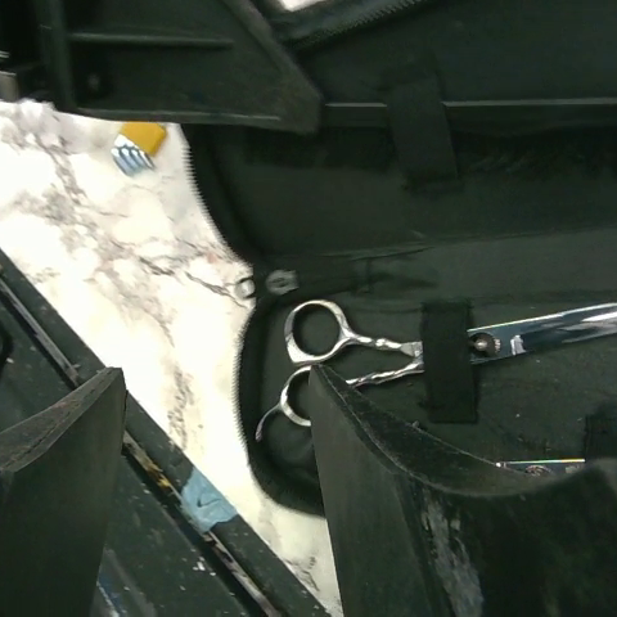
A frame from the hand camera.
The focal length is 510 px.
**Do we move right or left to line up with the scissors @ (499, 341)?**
right

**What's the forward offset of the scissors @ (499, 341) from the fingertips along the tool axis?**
1.8 centimetres

